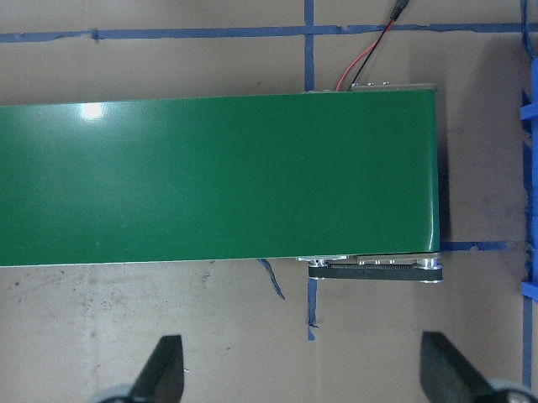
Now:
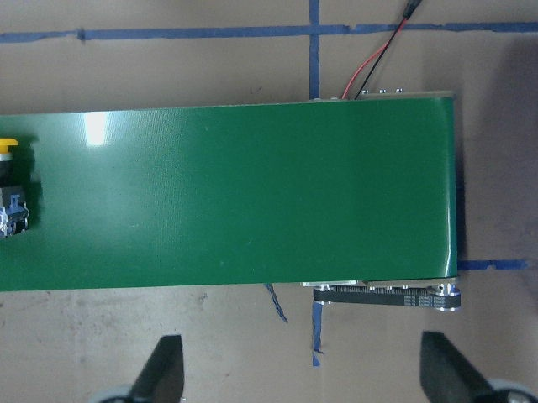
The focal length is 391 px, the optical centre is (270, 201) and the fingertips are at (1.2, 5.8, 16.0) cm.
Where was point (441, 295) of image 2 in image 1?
[425, 268]
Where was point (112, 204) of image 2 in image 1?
[117, 186]
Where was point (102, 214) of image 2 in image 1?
[107, 195]
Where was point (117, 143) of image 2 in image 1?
[123, 130]
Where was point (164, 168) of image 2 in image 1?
[168, 153]
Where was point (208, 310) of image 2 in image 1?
[211, 288]
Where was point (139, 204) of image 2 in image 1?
[144, 186]
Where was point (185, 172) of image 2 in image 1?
[188, 157]
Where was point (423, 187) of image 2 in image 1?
[408, 171]
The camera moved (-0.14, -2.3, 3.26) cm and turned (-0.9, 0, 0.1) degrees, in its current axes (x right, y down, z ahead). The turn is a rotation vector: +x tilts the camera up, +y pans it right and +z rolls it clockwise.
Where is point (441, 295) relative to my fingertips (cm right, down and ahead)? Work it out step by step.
Same point in image 1: (425, 268)
Lens distortion: small
With the camera's turn undone = (425, 268) rotated by (0.9, 0, -0.1) degrees = (425, 261)
Parallax in y = 261 - 295 = -34 px
Pixels from centre = 261 - 201 = 60 px
Depth = (focal length * move down - pixels from centre * move ahead) / parallax = (391 * (-2.3) - 60 * 3.26) / (-34) = (-899.3 - 195.6) / (-34) = -1094.9 / (-34) = 32.2 cm
Right of the camera = (x - centre x) * depth / focal length = (441 - 270) * 32.2 / 391 = 14.1 cm
Down from the camera = (y - centre y) * depth / focal length = (295 - 201) * 32.2 / 391 = 7.7 cm
Offset = (right, down, depth) - fingertips = (14.1, 7.7, 32.2) - (1.2, 5.8, 16.0) = (12.9, 1.9, 16.2) cm
Is that point where the fingertips would close? no
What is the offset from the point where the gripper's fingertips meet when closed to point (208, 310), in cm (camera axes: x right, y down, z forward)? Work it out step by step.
Same point in image 1: (211, 288)
Lens distortion: small
With the camera's turn undone = (211, 288) rotated by (0.9, 0, -0.1) degrees = (211, 282)
Parallax in y = 282 - 310 = -28 px
Pixels from centre = 282 - 201 = 81 px
Depth = (focal length * move down - pixels from centre * move ahead) / parallax = (391 * (-2.3) - 81 * 3.26) / (-28) = (-899.3 - 264.06) / (-28) = -1163.36 / (-28) = 41.5 cm
Right of the camera = (x - centre x) * depth / focal length = (208 - 270) * 41.5 / 391 = -6.6 cm
Down from the camera = (y - centre y) * depth / focal length = (310 - 201) * 41.5 / 391 = 11.6 cm
Offset = (right, down, depth) - fingertips = (-6.6, 11.6, 41.5) - (1.2, 5.8, 16.0) = (-7.8, 5.8, 25.5) cm
Is that point where the fingertips would close? no
